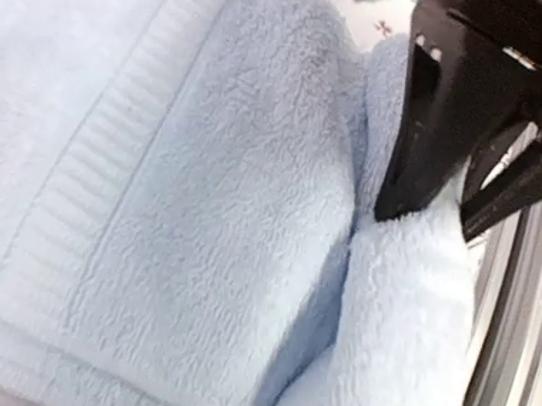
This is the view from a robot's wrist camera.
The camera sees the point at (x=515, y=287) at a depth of 23.7 centimeters.
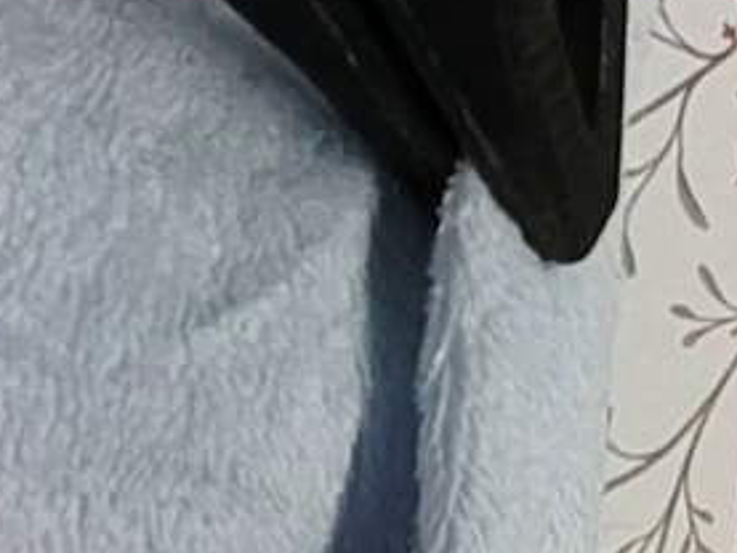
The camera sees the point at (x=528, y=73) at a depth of 7.7 centimeters.
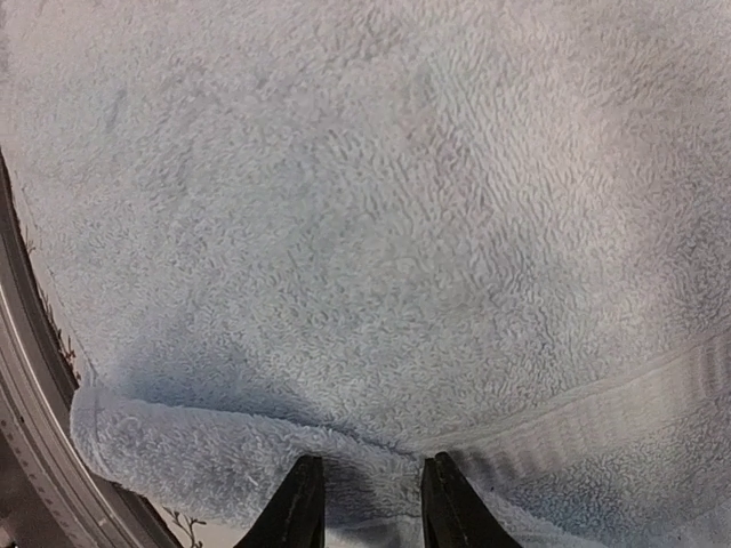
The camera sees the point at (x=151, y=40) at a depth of 9.3 centimeters.
